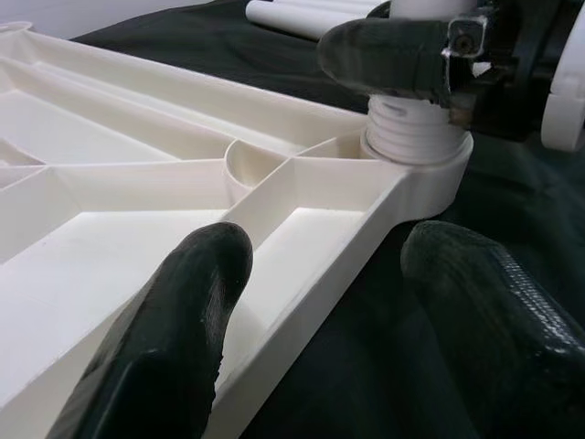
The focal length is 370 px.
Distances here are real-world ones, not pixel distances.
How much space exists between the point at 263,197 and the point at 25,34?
305mm

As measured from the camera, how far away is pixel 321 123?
0.187 meters

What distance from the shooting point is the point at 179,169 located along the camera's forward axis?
0.588ft

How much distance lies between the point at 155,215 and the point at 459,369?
15.2cm

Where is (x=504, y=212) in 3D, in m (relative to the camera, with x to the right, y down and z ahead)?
(0.098, -0.003, 0.176)

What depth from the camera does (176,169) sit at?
179mm

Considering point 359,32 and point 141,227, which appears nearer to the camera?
point 359,32

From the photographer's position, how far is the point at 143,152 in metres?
0.225

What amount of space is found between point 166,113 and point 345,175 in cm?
11.9

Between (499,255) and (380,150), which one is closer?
(499,255)

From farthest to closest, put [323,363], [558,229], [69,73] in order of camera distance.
[69,73] > [558,229] > [323,363]

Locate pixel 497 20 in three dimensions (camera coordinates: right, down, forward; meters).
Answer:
(0.062, -0.061, 0.115)

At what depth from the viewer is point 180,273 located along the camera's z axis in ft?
0.231

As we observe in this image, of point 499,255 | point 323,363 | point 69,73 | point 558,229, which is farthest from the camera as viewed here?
point 69,73

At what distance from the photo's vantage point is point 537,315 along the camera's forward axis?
0.196 ft

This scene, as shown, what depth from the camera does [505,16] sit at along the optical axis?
0.377 feet

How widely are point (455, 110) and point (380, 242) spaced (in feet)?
0.212

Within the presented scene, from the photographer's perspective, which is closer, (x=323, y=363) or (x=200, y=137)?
(x=323, y=363)

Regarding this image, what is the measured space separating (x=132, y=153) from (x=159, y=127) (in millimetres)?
22

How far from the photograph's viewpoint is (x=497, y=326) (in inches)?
2.45

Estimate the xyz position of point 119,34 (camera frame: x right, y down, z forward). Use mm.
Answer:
(-188, -194, 390)

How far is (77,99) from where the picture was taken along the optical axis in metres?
0.262

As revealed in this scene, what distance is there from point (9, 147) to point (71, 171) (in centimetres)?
7.6
